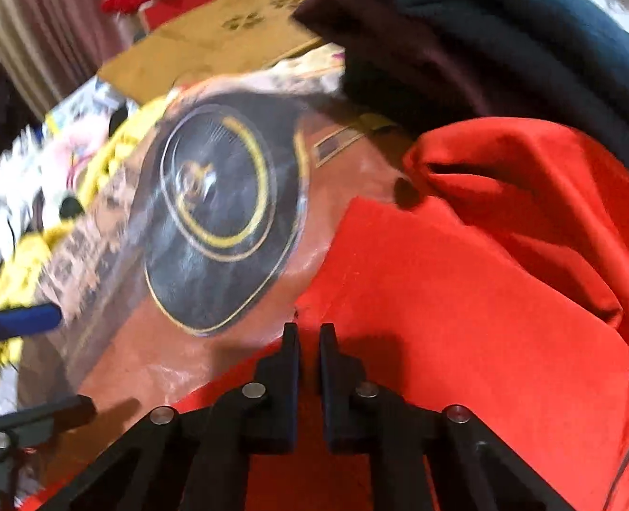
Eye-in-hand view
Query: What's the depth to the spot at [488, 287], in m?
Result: 0.108 m
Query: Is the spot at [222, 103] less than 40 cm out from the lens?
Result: yes
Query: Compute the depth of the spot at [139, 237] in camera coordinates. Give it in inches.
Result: 5.6 in
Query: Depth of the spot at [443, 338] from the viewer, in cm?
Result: 10.5 cm
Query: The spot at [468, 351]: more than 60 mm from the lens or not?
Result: yes
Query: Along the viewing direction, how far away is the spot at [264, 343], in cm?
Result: 14.2 cm
